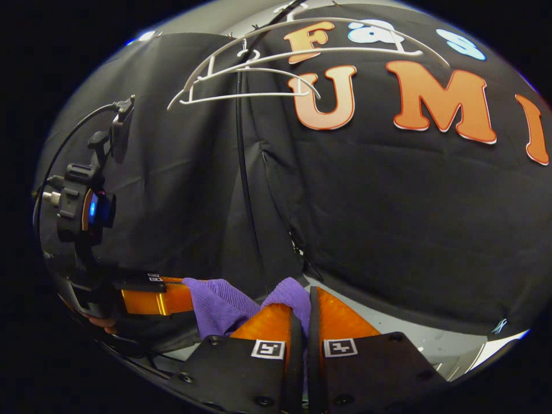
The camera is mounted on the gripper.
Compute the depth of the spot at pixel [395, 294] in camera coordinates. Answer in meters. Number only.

0.698

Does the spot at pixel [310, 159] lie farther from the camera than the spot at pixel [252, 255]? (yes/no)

no

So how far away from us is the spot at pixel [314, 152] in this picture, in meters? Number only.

0.801

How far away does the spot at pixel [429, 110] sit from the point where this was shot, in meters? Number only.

0.361

